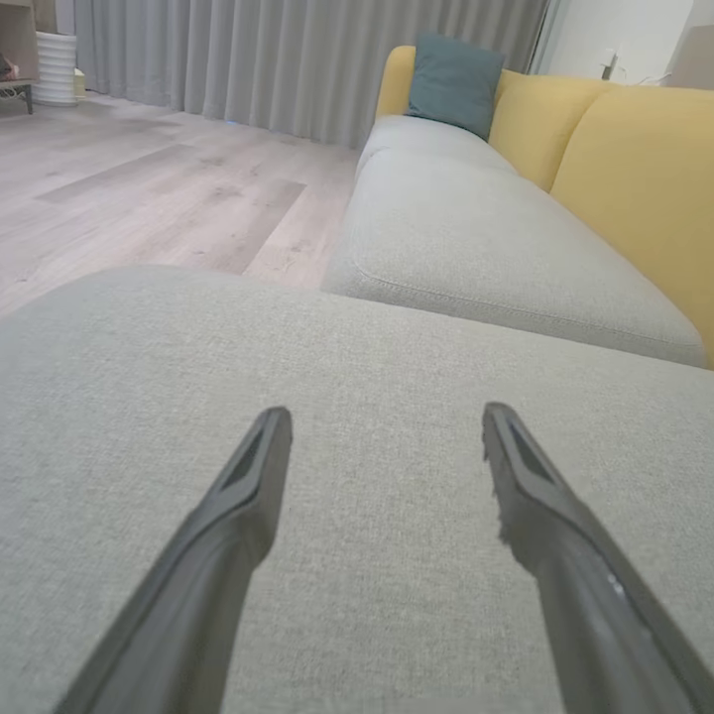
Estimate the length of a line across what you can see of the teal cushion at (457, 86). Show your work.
Real span ≈ 42.6 cm
Endpoints: (413, 77), (494, 94)
Span in the image = √((494 − 413)² + (94 − 77)²) = 83 px
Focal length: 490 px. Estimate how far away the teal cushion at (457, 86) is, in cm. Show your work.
Depth = focal length × real span ÷ span in the image = 490 × 42.6 ÷ 83 = 251.5 cm
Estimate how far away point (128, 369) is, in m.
0.307
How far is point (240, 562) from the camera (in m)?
0.075
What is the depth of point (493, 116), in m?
2.532
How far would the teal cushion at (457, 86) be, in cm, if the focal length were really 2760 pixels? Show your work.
Depth = focal length × real span ÷ span in the image = 2760 × 42.6 ÷ 83 = 1416.6 cm
